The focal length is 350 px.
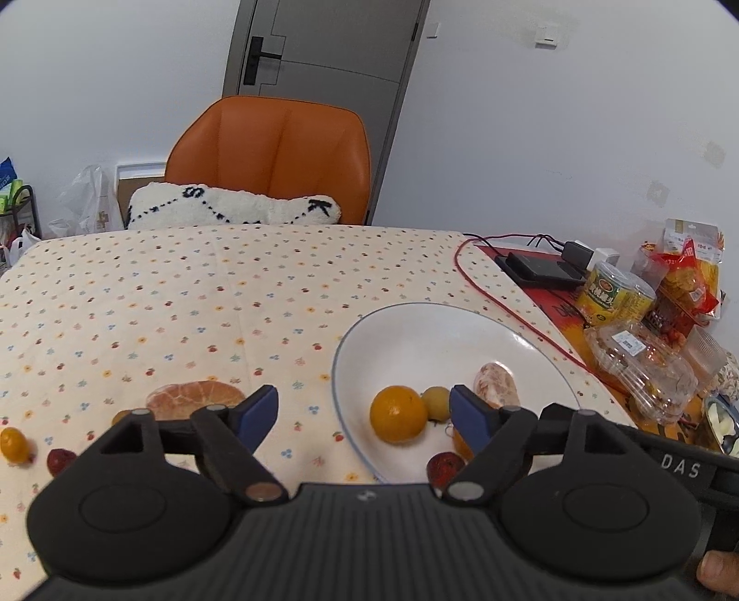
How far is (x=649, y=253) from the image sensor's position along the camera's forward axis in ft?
1.655

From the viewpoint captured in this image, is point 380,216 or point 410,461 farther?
point 380,216

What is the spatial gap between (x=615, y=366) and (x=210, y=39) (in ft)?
5.582

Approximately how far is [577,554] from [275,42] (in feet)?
5.546

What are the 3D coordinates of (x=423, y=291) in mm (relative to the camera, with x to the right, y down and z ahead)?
(64, -11, 407)

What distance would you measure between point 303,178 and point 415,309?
1.762 feet

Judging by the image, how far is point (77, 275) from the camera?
0.281 m

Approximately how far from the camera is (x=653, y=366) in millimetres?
300

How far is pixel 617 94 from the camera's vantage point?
0.626m

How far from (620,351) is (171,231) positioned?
1.884ft

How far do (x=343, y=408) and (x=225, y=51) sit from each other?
1.589 meters

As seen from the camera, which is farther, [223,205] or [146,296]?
[223,205]

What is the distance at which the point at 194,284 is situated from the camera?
0.320 meters

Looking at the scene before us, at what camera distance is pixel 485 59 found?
3.388 feet

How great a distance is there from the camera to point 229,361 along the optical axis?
0.253 m

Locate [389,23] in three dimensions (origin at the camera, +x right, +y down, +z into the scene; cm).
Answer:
(10.3, -135.0, 127.4)

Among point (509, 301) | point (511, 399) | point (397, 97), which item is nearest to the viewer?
point (511, 399)

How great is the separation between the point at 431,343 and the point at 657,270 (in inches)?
21.21

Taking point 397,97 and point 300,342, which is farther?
point 397,97

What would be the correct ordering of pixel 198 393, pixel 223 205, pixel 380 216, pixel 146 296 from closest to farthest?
1. pixel 198 393
2. pixel 146 296
3. pixel 223 205
4. pixel 380 216

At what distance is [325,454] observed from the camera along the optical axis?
20.9 cm

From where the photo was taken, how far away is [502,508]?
0.052 m

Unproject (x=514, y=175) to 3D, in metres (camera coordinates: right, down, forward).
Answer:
(0.481, -0.416, 1.023)
